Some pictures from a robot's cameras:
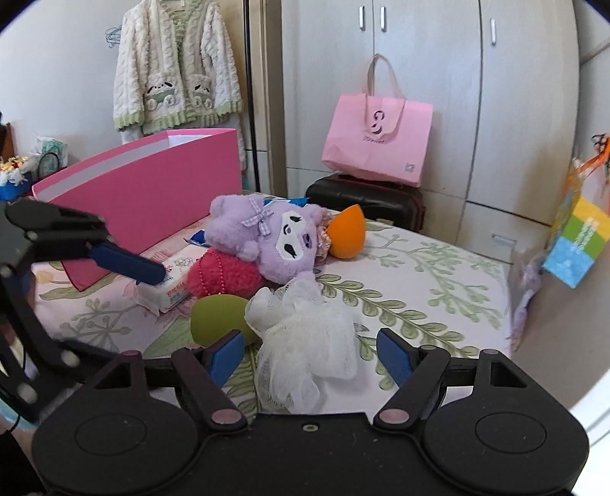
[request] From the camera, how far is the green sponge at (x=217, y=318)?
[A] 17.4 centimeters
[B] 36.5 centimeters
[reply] [A]
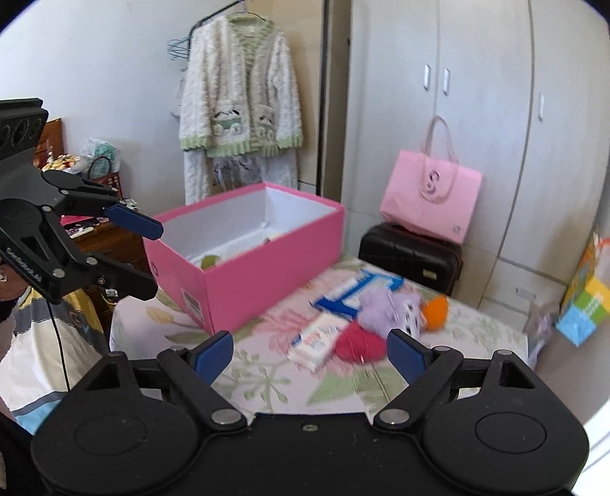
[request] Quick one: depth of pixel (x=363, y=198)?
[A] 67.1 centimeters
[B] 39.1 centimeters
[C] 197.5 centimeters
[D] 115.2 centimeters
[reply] [D]
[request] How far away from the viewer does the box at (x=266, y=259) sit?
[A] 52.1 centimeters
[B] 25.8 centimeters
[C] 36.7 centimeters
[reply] [C]
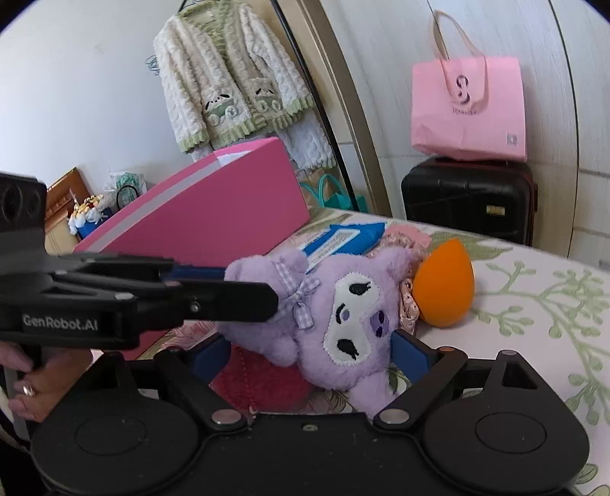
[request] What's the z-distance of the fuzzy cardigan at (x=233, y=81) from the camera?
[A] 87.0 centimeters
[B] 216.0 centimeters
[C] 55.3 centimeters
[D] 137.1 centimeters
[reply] [A]
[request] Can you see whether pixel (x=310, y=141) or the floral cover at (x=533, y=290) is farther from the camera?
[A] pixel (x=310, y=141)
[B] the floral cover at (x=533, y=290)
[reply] [A]
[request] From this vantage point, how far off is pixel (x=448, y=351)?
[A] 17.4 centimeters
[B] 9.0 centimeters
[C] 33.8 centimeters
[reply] [B]
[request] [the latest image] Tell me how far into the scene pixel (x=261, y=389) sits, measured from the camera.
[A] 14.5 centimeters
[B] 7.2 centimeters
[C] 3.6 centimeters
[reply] [A]
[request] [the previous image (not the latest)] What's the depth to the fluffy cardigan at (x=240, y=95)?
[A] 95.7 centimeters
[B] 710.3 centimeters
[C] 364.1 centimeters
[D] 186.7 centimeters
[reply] [A]
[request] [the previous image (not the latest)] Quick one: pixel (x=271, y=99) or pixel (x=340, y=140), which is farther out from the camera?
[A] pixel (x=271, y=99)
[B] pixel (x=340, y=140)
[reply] [B]
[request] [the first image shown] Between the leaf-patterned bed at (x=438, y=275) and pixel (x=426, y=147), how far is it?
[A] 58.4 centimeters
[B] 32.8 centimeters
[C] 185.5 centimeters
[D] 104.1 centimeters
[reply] [A]
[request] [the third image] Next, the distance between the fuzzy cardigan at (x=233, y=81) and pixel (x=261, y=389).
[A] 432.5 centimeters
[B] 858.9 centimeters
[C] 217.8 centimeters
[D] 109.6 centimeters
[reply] [D]
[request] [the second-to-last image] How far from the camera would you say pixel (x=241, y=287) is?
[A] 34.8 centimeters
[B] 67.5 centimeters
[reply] [A]
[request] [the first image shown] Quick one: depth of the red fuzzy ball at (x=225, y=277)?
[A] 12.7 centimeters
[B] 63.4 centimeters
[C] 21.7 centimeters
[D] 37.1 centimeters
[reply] [C]
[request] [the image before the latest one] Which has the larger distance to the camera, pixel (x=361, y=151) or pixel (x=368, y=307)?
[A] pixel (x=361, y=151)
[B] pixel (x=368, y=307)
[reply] [A]
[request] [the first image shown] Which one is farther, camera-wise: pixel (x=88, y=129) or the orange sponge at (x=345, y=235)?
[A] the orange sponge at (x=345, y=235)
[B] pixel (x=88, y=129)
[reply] [B]
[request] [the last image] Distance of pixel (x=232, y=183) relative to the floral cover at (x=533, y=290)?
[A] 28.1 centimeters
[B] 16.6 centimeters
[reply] [A]
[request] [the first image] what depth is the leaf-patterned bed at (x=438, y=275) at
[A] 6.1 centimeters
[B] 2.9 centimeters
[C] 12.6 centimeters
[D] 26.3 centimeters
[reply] [D]
